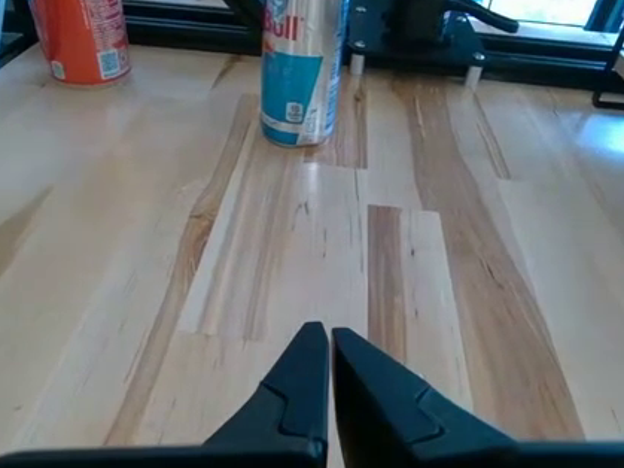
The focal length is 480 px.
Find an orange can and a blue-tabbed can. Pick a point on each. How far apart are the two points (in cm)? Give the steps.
Orange can: pixel (81, 21), depth ≈ 35.0 cm
Blue-tabbed can: pixel (306, 15), depth ≈ 28.1 cm
Difference across the image ≈ 16.6 cm
Depth difference = 35.0 − 28.1 = 6.9 cm
Total distance = √(difference across the image² + depth difference²) = √(16.6² + 6.9²) = 18.0 cm
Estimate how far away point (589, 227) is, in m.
0.296
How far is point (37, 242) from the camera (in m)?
0.257
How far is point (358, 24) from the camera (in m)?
0.462
